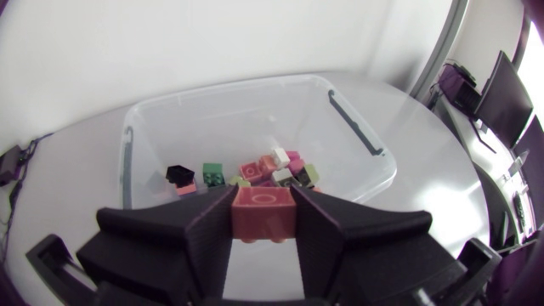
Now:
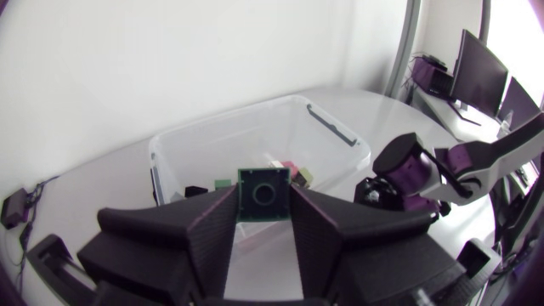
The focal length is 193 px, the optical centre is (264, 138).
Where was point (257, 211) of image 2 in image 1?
moved
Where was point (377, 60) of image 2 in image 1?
[408, 56]
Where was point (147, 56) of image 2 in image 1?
[153, 11]
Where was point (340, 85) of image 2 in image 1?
[365, 73]
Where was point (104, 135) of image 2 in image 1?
[101, 93]
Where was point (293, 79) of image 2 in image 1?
[316, 57]
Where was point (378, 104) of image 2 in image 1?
[401, 104]
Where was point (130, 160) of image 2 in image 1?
[123, 122]
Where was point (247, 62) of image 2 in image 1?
[268, 29]
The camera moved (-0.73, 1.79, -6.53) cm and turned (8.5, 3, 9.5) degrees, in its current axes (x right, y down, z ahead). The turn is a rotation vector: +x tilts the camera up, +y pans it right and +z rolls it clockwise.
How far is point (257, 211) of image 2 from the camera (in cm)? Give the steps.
Same point in image 1: it moved, so can't triangulate
Depth: about 10.8 cm
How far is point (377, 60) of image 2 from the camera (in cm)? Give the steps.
Same point in image 1: (408, 56)
Lens distortion: too large to triangulate
Depth: about 100.4 cm
